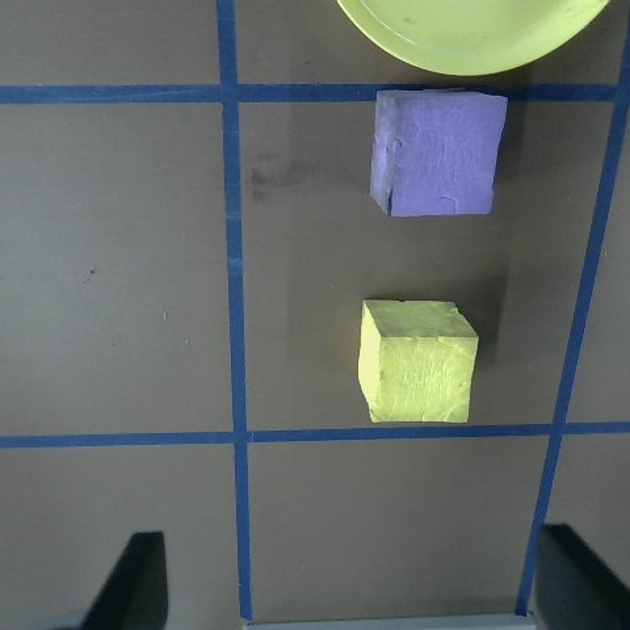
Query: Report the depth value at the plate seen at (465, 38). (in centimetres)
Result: 34.7 centimetres
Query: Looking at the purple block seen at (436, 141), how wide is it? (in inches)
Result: 2.7 inches
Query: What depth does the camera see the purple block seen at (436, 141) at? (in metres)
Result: 0.316 metres
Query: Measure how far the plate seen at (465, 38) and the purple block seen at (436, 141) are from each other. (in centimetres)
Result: 7.7 centimetres
